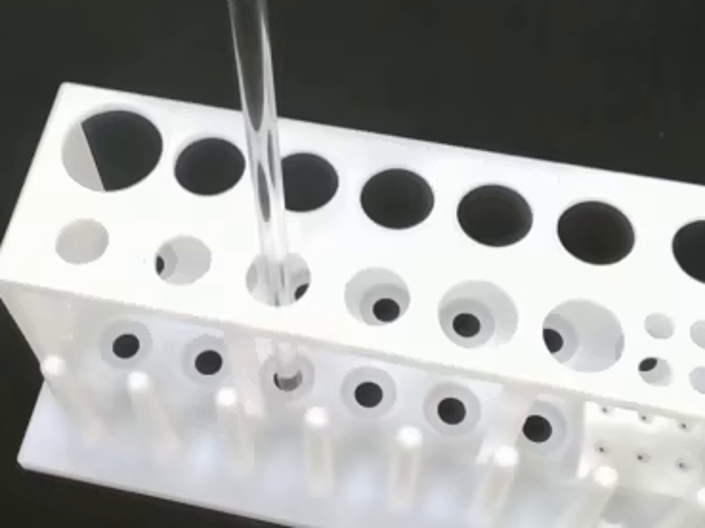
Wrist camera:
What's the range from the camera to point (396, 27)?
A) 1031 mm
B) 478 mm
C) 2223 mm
B)
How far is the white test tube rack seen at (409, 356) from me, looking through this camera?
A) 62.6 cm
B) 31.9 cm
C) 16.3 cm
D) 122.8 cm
B)
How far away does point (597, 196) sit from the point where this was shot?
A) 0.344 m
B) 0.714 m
A)
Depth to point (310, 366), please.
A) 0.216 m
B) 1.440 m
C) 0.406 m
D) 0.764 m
C)
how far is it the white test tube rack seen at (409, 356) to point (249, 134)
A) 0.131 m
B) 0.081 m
B)
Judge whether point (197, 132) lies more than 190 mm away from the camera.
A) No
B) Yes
B)
